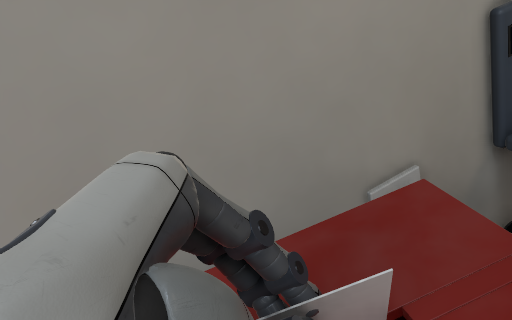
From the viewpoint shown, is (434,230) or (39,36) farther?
(39,36)

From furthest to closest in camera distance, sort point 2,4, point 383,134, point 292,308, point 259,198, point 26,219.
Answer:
point 383,134 → point 259,198 → point 26,219 → point 2,4 → point 292,308

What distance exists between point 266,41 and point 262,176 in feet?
0.46

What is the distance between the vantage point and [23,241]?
0.09 metres

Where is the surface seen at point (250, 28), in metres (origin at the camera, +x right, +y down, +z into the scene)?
(-0.005, -0.126, 0.408)

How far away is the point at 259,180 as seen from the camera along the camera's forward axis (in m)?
0.46

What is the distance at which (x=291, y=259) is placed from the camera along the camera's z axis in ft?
0.58

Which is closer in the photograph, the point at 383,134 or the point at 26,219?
the point at 26,219

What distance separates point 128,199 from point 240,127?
1.078ft

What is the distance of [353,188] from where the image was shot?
20.82 inches

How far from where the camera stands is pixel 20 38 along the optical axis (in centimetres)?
32.7

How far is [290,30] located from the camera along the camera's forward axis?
427 mm

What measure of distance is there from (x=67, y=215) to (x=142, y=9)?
0.981ft

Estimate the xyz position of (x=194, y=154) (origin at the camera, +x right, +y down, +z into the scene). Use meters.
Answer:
(-0.061, -0.005, 0.420)

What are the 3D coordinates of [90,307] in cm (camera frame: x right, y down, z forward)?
(-3.0, 2.7, 7.9)

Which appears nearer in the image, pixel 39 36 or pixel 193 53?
pixel 39 36

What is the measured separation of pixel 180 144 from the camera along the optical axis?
411 millimetres

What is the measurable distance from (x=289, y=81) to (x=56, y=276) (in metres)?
0.39

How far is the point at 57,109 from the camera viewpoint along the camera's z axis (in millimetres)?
354

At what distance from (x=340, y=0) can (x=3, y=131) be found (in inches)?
13.31

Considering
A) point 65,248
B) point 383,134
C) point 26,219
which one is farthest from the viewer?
point 383,134

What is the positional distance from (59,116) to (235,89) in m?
0.16

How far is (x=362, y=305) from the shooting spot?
19.1 cm
